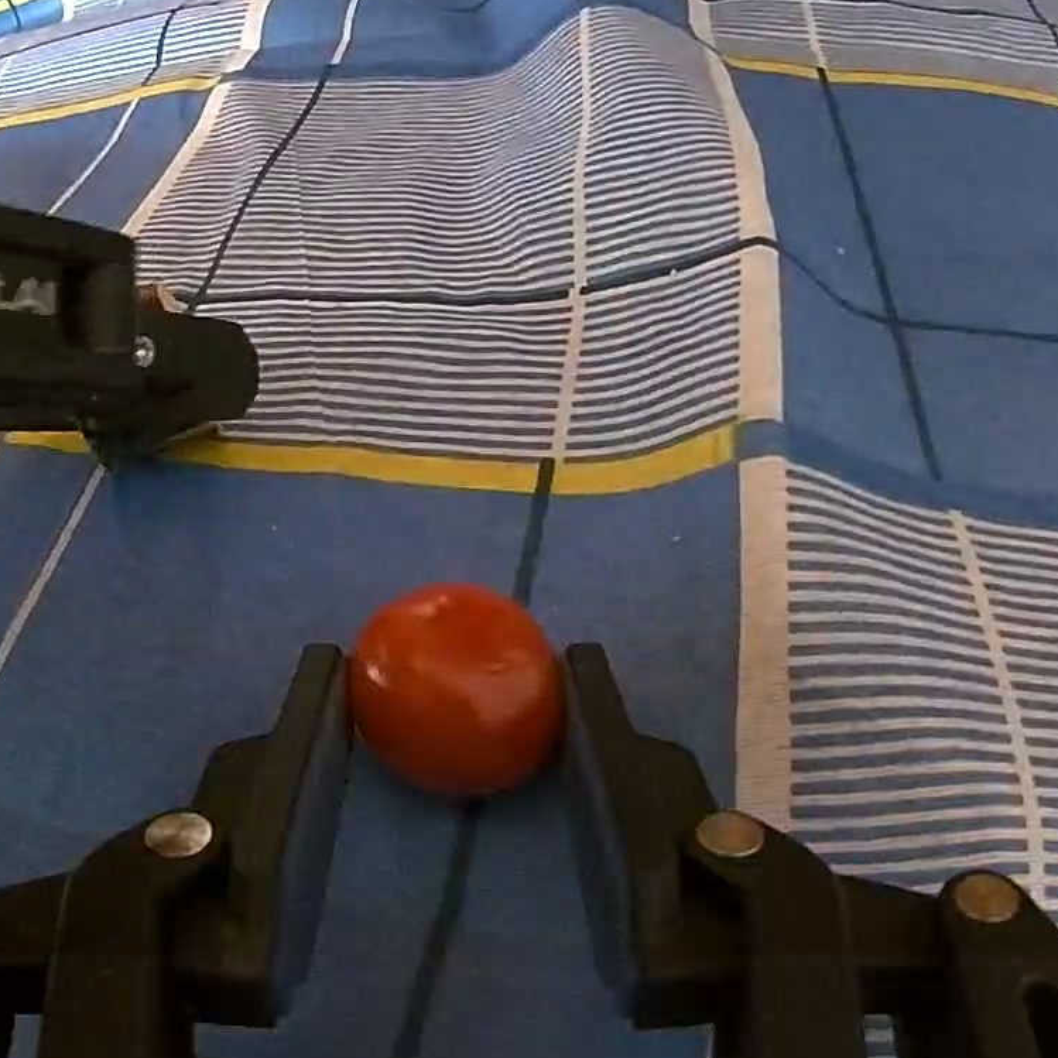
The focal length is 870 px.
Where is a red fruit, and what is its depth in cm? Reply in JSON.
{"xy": [456, 678], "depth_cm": 10.8}
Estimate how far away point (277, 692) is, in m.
0.13
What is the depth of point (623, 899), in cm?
7.2
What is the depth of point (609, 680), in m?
0.11
